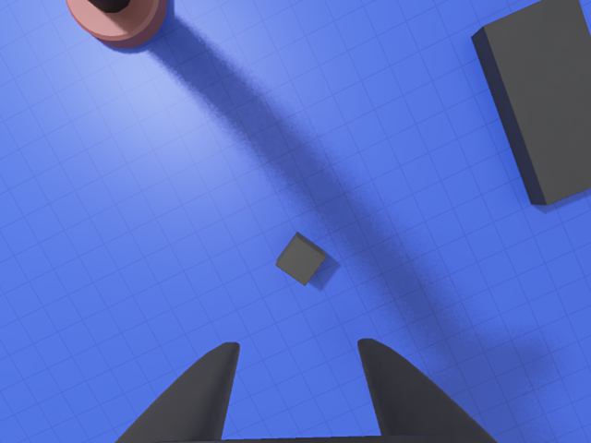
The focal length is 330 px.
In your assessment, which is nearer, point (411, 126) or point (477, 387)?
point (411, 126)

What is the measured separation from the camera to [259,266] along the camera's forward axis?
351 millimetres

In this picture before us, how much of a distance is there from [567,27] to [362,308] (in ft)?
1.059

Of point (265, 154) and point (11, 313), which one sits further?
point (11, 313)

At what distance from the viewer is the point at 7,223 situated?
351 millimetres

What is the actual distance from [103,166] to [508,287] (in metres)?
0.438

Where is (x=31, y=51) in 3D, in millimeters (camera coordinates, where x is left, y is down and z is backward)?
(263, -170, -332)

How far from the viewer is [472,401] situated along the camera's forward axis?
36.2 centimetres

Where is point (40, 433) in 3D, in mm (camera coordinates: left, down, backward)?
(287, 239, -375)

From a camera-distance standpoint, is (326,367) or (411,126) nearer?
(411,126)

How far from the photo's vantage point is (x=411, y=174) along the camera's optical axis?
1.110ft

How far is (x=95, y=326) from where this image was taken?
361 millimetres

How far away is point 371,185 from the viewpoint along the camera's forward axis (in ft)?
1.116

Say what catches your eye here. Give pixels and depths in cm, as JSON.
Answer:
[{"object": "block", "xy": [301, 258], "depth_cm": 31.4}, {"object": "box", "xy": [543, 94], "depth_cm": 30.5}]

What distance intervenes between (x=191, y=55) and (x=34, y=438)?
45.4 cm

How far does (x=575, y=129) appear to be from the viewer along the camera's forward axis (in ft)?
1.009

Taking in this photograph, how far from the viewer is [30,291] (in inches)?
14.09

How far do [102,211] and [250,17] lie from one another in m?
0.247
